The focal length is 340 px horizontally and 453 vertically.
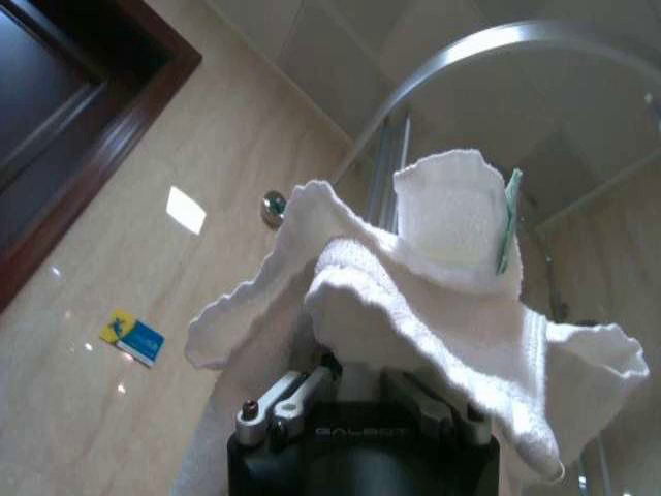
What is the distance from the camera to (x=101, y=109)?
0.976 m

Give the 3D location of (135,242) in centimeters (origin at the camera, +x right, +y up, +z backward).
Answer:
(-48.1, 2.0, -81.3)

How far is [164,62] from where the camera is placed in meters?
1.084

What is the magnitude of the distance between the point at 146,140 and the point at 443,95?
0.962 meters

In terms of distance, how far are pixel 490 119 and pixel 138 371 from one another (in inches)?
47.73

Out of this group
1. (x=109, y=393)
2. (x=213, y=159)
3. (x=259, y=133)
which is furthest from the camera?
(x=259, y=133)

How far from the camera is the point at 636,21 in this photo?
0.962 metres

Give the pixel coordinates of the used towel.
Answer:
[413, 299]

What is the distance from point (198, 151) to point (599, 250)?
1.366 m

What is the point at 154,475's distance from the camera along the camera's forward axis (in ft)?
2.256

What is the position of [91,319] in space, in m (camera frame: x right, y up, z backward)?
(-0.514, -0.106, -0.708)

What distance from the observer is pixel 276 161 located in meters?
1.172

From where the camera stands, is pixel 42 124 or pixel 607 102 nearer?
pixel 42 124

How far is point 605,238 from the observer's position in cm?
117.0

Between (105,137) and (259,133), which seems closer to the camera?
(105,137)

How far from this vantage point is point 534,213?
1351 millimetres

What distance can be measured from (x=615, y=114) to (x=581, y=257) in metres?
0.372

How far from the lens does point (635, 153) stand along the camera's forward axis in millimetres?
1136
